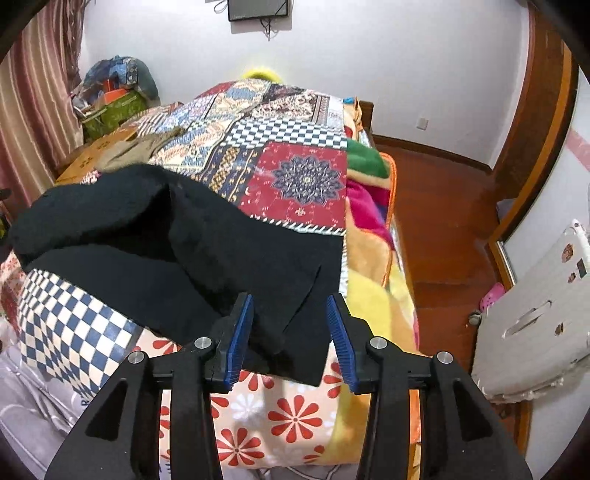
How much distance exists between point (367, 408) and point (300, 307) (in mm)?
113

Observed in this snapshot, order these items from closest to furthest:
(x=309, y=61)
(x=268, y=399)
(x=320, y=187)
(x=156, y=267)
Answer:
1. (x=268, y=399)
2. (x=156, y=267)
3. (x=320, y=187)
4. (x=309, y=61)

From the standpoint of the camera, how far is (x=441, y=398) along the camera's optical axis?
0.046 metres

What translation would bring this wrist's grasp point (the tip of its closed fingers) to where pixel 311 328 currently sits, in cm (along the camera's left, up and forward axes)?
(-2.0, -3.7, 6.3)

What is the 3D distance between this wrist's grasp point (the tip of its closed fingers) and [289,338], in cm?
7.0

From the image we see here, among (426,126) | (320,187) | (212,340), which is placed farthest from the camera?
(426,126)

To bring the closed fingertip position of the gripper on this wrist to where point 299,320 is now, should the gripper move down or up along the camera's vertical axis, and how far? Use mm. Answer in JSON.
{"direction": "down", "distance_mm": 31}

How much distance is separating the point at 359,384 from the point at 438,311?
3.105ft

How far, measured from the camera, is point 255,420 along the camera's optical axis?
0.451ft

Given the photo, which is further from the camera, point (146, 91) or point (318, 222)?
point (146, 91)

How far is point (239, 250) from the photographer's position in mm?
231

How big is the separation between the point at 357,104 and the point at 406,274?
804 mm

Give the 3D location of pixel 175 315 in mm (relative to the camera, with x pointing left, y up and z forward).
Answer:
(98, -62, 175)

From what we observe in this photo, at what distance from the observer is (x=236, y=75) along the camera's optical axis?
1.297 meters

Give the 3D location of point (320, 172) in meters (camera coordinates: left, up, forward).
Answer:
(-0.056, 0.128, 0.385)

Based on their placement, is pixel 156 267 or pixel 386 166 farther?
pixel 386 166

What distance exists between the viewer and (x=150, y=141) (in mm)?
499

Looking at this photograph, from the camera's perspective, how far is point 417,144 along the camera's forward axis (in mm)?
1519

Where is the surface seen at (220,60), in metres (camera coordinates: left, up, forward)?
(0.491, 1.342, 1.193)

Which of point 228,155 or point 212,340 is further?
point 228,155

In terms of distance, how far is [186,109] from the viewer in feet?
2.244

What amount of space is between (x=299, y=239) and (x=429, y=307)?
80.1 centimetres

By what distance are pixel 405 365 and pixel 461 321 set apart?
0.988 metres

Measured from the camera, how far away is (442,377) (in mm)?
53

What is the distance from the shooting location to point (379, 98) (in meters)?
1.317

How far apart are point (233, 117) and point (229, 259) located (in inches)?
17.01

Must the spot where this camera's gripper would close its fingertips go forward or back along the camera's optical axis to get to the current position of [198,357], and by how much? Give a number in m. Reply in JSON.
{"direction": "back", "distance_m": 0.061}
